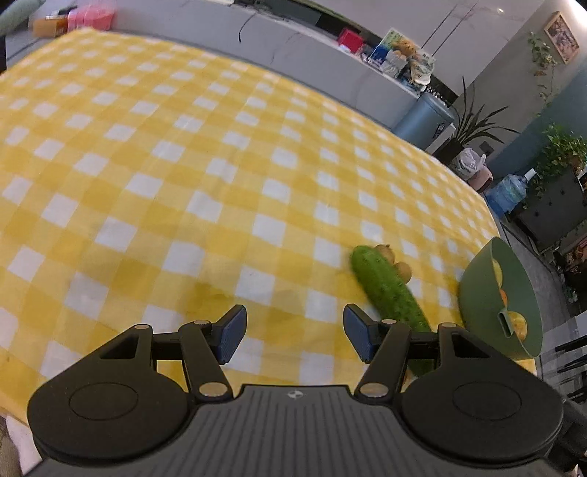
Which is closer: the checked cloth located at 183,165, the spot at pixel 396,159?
checked cloth located at 183,165
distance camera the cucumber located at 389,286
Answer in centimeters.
23.7
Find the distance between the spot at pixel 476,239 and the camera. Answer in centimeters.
46.5
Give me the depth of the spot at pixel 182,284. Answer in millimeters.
187
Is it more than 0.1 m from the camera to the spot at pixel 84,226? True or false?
true
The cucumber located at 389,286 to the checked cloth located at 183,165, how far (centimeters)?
22.5
